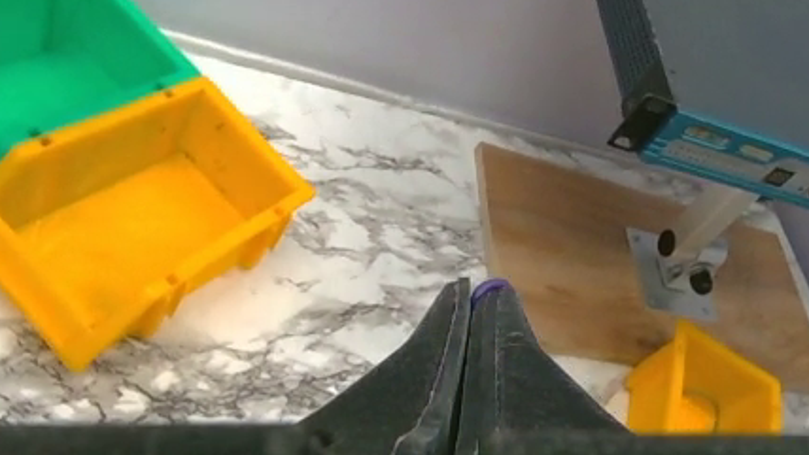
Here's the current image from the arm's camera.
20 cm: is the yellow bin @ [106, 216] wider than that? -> no
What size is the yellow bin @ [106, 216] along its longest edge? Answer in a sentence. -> It comes to about 18.2 cm.
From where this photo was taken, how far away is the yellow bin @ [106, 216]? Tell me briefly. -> 51.2 cm or so.
